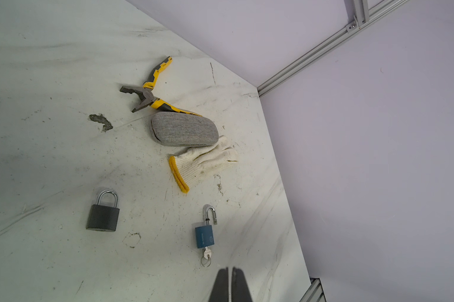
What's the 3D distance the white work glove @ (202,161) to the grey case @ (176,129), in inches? 3.3 inches
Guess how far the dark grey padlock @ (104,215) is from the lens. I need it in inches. 10.0 inches
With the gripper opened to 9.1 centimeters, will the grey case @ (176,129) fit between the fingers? yes
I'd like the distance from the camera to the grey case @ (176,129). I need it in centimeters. 35.9 centimeters
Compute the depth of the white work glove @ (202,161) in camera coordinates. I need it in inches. 16.3 inches
